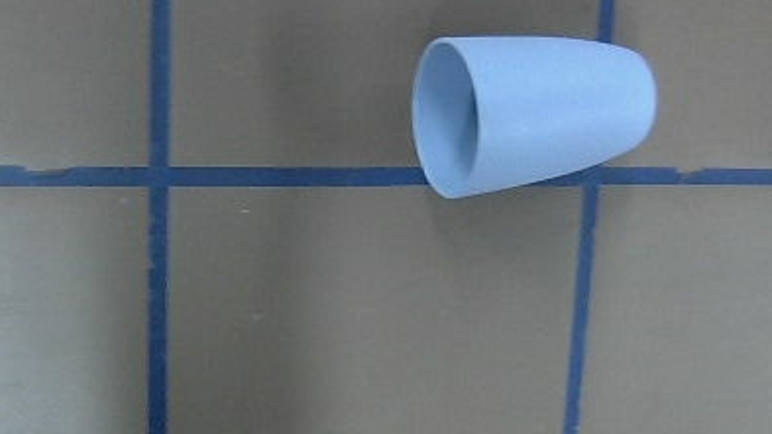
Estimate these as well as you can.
How much length does the cup at (511, 110) have (m)?
0.119 m.
Let's figure out how wide the cup at (511, 110) is. Answer in m.
0.070 m.
